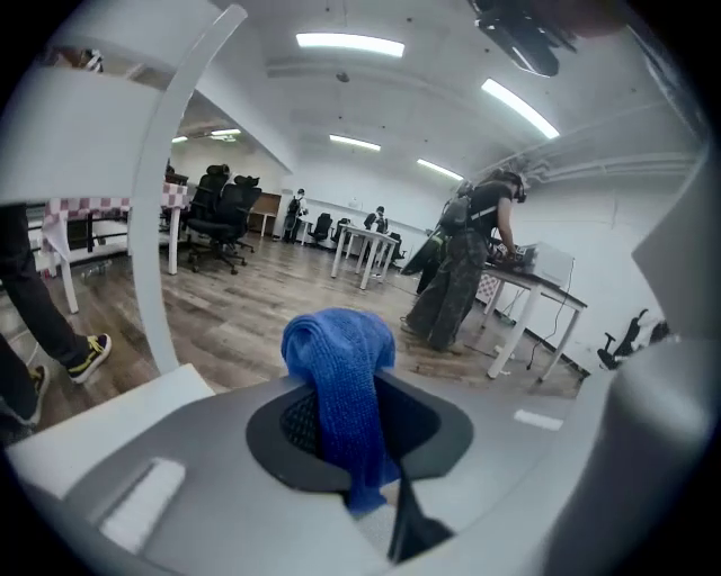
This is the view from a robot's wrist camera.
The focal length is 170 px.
Is the point at 276,263 more remote from the camera than the point at 268,272? True or false? Answer: true
From the camera, how far is the point at 241,260? In cm, please. Leave out the unit. Answer: 179
What's the distance to the point at 300,269 from the camera position? In cm, please. Leave out the unit. Answer: 231
Work out which of the point at 480,343 and the point at 355,126 is closer to the camera. Answer: point at 480,343
What distance separates the point at 220,232 from the camera? In cm, please. Leave out the unit. Answer: 134
The point at 268,272 is how far from the point at 355,126? In cm, please. Leave out the unit. Answer: 405
